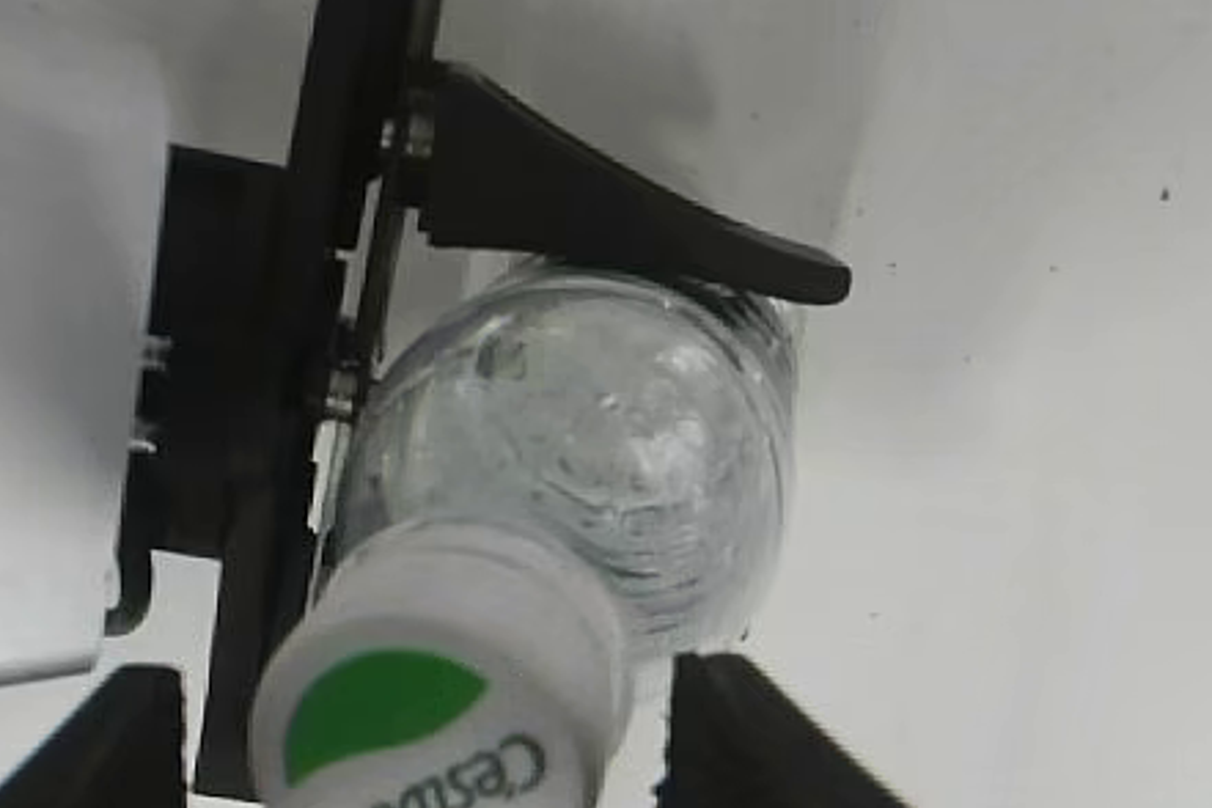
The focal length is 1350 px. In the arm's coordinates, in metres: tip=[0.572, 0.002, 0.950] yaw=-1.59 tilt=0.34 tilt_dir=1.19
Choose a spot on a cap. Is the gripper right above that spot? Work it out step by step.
Cap: pixel (427, 762)
Where the gripper would land: (431, 754)
Error right in the image ≈ 0.000 m
Error up in the image ≈ -0.001 m
Image right, in the arm's axes = (cos(yaw), sin(yaw)) = (cos(-1.59), sin(-1.59)) = (-0.019, -1.000)
Image up, in the arm's axes = (-sin(yaw), cos(yaw)) = (1.000, -0.019)
Move = error right · image right + error up · image up = 0.000 · (-0.019, -1.000) + (-0.001) · (1.000, -0.019) = (-0.001, 0.000) m
Target = tip + move = (0.572, 0.002) + (-0.001, 0.000) = (0.571, 0.002) m
Length of the move = √((-0.001)² + 0.000²) = 0.001 m
Lined up (within 0.02 m)? 0.001 < 0.02, so yes
